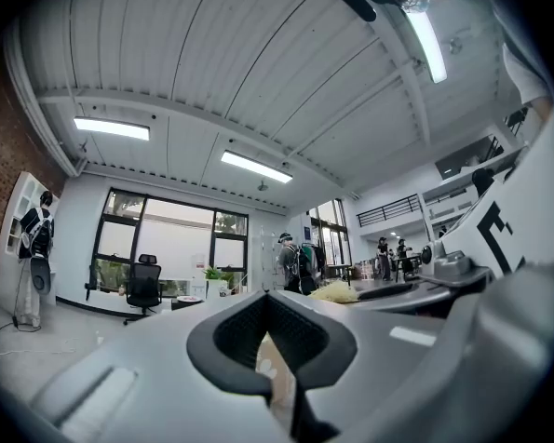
**What's the camera's distance to the spot at column 196, row 216? Round it.**
322 centimeters

**Can you measure the spot at column 244, row 193 to the spot at column 171, row 173? Round it.**
181 centimeters

**I'm trying to tell which is farther from the camera, the spot at column 244, row 193 or the spot at column 171, row 173.**
The spot at column 244, row 193

**Is the spot at column 316, row 258 farther from the camera than the spot at column 160, row 194? Return a boolean.**
True

**What distance is there between the spot at column 160, row 194 and the spot at column 196, row 216? Round it.**
104 centimeters

**How far off is the spot at column 190, row 249 from whoever took this picture? Round it.**
292 centimeters

**Please report the distance between the lens and the spot at column 205, row 189. Round it.**
311 centimeters

